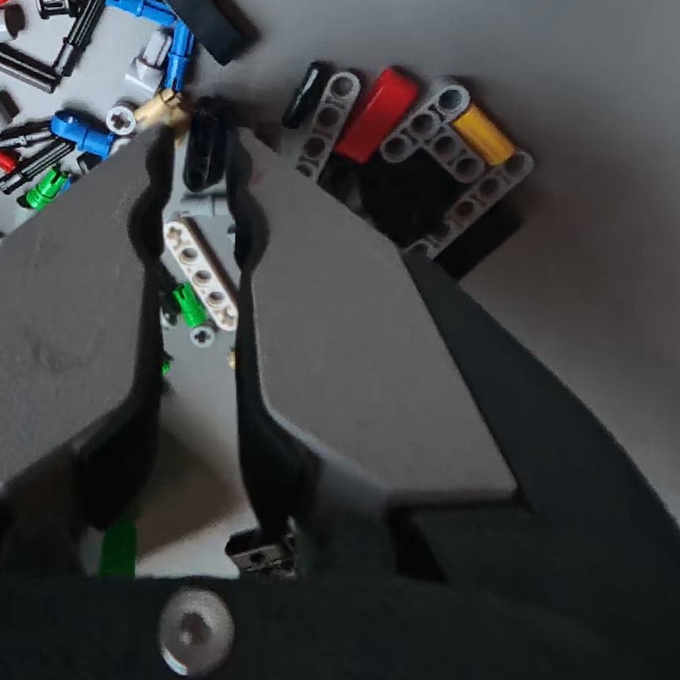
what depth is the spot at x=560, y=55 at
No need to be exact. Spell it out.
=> Fifteen centimetres.
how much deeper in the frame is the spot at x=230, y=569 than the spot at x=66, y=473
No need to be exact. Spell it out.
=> Twenty centimetres.
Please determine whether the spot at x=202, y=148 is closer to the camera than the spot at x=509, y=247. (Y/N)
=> Y.
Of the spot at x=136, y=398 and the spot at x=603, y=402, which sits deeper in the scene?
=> The spot at x=603, y=402.
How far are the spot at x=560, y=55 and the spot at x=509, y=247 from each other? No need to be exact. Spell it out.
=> Five centimetres.
